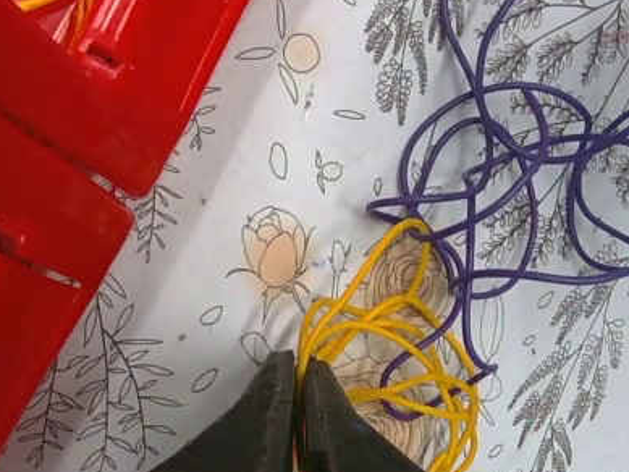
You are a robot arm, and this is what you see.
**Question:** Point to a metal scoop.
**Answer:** Not in frame.

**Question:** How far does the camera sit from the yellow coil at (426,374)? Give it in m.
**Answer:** Approx. 0.168 metres.

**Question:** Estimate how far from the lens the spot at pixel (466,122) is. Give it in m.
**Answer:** Approx. 0.173 metres.

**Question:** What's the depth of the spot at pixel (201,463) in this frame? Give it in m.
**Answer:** Approx. 0.081 metres.

